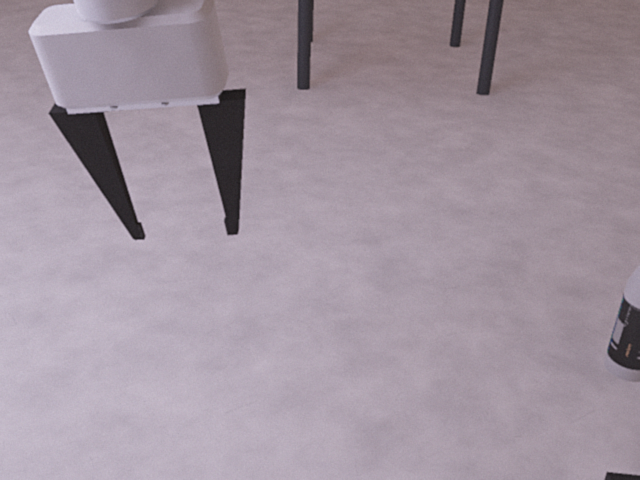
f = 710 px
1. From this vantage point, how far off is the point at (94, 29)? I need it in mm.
around 421 mm
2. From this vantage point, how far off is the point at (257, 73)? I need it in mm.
around 1578 mm
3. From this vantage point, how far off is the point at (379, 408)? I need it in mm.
around 674 mm
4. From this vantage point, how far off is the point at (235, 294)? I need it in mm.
around 831 mm
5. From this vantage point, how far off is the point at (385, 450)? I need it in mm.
around 629 mm
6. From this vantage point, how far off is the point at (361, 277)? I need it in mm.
around 871 mm
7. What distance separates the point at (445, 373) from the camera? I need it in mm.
around 721 mm
